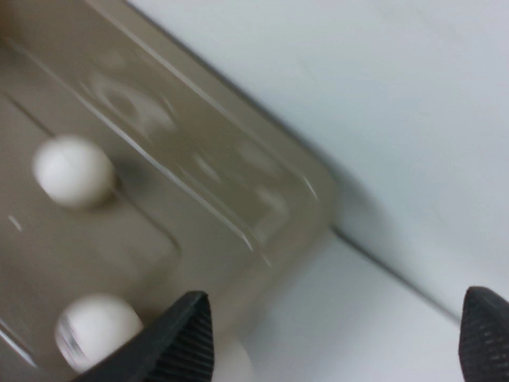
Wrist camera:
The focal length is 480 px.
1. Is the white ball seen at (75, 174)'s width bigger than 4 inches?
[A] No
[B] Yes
A
